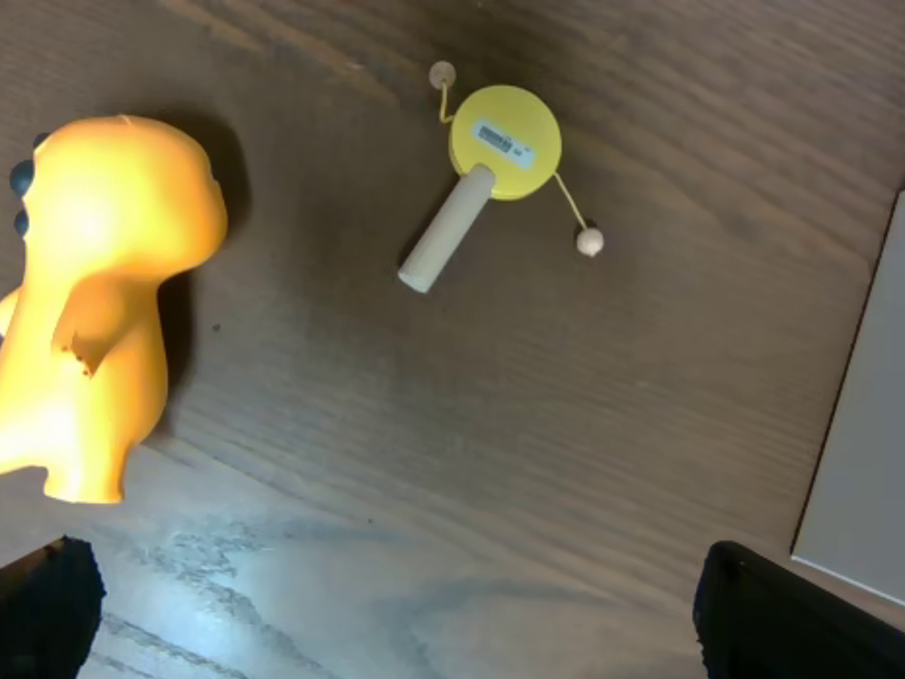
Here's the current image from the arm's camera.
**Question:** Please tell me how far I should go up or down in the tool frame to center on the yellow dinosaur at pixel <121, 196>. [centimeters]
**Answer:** 2.6 up

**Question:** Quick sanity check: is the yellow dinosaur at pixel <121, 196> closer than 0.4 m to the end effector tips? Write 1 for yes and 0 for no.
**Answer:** 1

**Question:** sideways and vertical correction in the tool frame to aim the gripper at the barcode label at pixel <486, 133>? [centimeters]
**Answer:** 4.2 right, 3.7 up

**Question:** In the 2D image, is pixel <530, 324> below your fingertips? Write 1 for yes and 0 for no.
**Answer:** 0

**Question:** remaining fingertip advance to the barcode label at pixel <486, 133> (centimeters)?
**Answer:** 21.7

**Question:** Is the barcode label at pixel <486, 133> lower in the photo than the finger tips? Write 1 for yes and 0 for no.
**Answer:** 0

